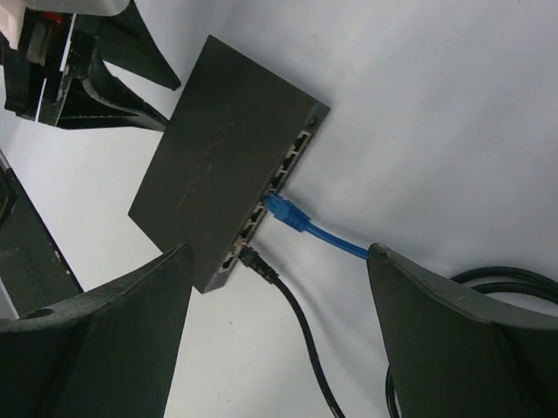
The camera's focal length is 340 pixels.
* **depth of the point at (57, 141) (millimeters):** 382
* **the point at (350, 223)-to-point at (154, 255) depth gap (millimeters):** 89
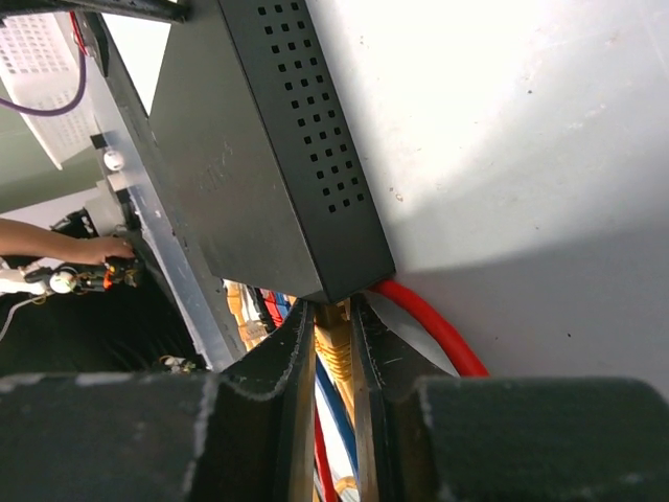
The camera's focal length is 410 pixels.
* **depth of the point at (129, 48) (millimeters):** 325
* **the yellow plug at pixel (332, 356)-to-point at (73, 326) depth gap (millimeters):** 785
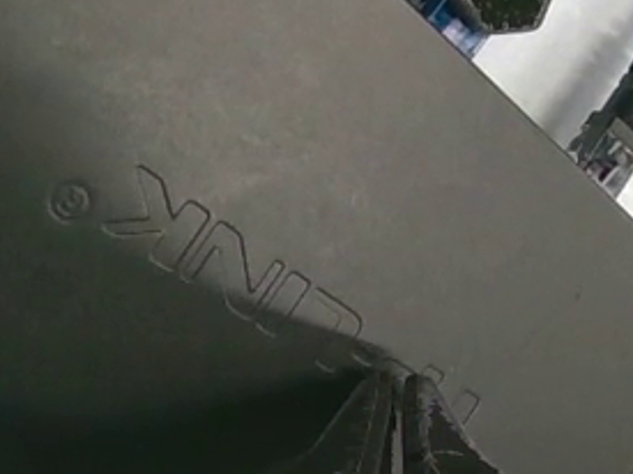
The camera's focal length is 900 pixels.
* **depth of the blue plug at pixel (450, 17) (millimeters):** 155
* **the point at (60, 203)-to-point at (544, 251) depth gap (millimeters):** 32
